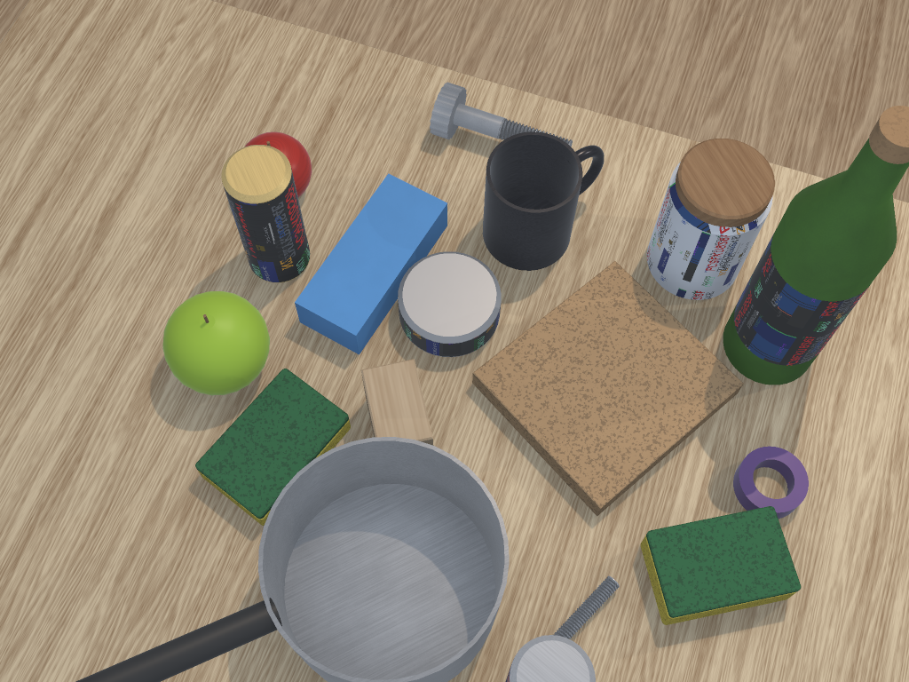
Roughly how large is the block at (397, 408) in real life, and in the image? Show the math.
Physical span ≈ 5.9 cm
Edges: (388, 364), (403, 437)
Span in pixels = √((403 − 388)² + (437 − 364)²) = 75 px
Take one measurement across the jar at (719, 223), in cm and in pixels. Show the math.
Physical span ≈ 7.7 cm
Edges: (664, 196), (753, 240)
Span in pixels = √((753 − 664)² + (240 − 196)²) = 99 px
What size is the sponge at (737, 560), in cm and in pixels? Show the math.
Physical span ≈ 10.4 cm
Edges: (650, 579), (788, 550)
Span in pixels = √((788 − 650)² + (579 − 550)²) = 141 px
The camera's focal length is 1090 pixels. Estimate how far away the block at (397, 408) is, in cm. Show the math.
Depth = focal length × physical span ÷ span in pixels = 1090 × 5.9 ÷ 75 = 85.7 cm
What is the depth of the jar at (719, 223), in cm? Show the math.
Depth = focal length × physical span ÷ span in pixels = 1090 × 7.7 ÷ 99 = 84.8 cm
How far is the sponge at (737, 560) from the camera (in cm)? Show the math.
Depth = focal length × physical span ÷ span in pixels = 1090 × 10.4 ÷ 141 = 80.4 cm
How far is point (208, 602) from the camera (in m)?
0.821
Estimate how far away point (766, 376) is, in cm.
88.7
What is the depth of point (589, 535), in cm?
84.6
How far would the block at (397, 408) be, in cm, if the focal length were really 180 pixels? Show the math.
Depth = focal length × physical span ÷ span in pixels = 180 × 5.9 ÷ 75 = 14.2 cm
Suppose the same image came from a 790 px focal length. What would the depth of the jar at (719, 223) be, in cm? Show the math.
Depth = focal length × physical span ÷ span in pixels = 790 × 7.7 ÷ 99 = 61.4 cm
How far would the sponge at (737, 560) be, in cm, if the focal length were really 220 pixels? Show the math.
Depth = focal length × physical span ÷ span in pixels = 220 × 10.4 ÷ 141 = 16.2 cm
